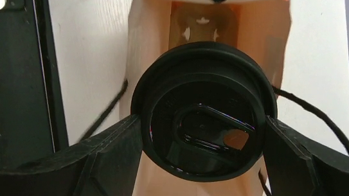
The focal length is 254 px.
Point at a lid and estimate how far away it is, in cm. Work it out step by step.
Position in the image: (204, 119)
Edges: (177, 176), (228, 46)
Size in pixels = √((228 - 177)² + (176 - 46)²) = 140 px
Physical size ≈ 8.3 cm
Depth = focal length · physical size / size in pixels = 254 · 8.3 / 140 = 15.1 cm
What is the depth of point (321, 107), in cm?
65.4
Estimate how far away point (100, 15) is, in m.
0.42
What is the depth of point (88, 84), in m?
0.41
